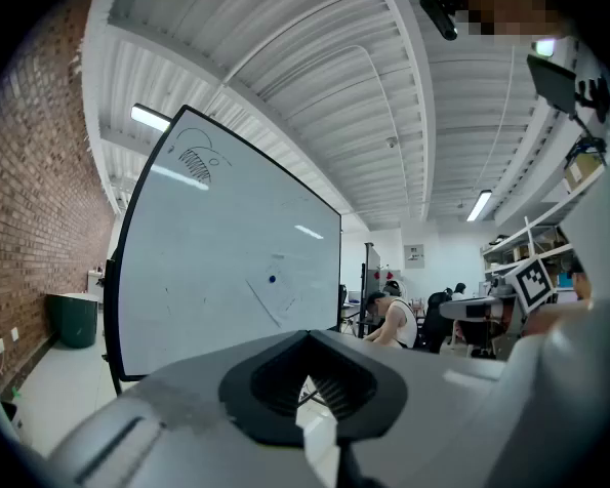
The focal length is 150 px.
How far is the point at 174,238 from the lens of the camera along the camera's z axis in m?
0.387

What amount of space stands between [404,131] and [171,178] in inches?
88.87

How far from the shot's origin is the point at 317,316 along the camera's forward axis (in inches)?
36.15

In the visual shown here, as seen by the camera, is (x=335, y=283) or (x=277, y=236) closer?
(x=277, y=236)

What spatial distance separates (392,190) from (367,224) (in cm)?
131.8

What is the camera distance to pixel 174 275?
1.227 feet

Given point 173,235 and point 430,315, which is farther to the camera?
point 430,315

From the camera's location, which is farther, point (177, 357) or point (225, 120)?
point (225, 120)

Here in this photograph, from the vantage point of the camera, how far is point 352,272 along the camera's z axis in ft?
11.944

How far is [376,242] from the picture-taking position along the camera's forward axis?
3.601 metres

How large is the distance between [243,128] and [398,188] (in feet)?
8.719

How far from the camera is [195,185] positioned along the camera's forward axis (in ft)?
1.468

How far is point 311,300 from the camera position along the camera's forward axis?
2.907 feet

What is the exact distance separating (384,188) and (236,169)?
273.4cm

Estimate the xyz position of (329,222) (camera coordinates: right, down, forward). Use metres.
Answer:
(0.189, -0.162, 1.177)

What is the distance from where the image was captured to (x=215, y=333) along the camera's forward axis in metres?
0.441

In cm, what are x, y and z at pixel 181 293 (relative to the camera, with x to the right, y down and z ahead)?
(-37.4, 15.0, 38.2)

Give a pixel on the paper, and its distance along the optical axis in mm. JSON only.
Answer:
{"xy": [271, 294], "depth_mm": 659}
